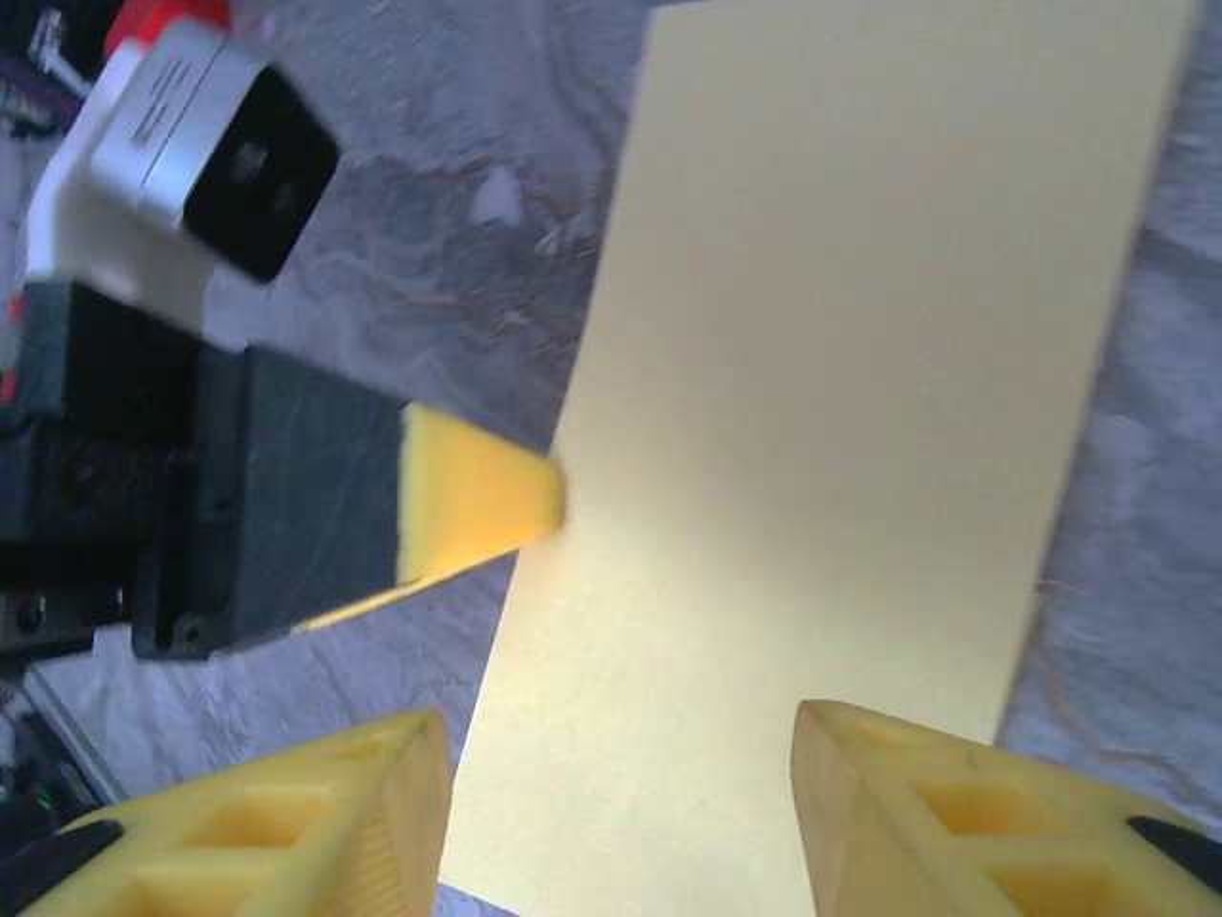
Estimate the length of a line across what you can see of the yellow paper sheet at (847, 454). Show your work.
Actual size ≈ 11.2 cm
Edge pixels: (572, 383), (1054, 509)
Size in pixels = sqrt((1054 - 572)^2 + (509 - 383)^2) = 498 px
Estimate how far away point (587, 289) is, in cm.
19.2
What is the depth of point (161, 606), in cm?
14.3
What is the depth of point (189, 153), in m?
0.147
